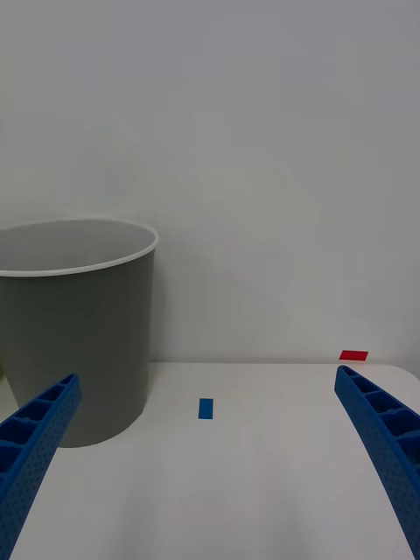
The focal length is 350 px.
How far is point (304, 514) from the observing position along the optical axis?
0.332 meters

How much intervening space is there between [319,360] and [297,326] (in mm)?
77

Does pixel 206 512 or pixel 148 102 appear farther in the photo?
pixel 148 102

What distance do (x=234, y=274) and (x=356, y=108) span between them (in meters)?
0.261

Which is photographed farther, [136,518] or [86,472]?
[86,472]

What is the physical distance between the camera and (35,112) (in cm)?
41.8

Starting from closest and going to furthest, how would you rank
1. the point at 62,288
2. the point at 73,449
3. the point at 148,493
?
the point at 62,288 → the point at 148,493 → the point at 73,449

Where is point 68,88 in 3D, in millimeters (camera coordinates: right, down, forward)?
(-165, -232, 407)

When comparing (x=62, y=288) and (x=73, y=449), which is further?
(x=73, y=449)

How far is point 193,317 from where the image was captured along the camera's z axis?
53.4cm

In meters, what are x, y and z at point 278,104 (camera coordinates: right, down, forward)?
(0.087, -0.215, 0.413)

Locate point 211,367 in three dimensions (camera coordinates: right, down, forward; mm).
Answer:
(8, 134, 545)

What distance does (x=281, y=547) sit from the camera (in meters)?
0.305

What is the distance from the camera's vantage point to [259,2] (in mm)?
372

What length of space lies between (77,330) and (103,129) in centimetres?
25.6

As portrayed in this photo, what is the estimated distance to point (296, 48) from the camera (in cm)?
38.9

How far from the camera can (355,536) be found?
315mm

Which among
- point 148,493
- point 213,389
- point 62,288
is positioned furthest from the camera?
point 213,389

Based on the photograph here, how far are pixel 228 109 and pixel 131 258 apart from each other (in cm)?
22.8

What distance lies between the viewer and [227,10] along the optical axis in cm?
37.5

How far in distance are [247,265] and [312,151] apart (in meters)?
0.173

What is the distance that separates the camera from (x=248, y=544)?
0.306 m

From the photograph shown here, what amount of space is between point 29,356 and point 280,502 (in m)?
0.290
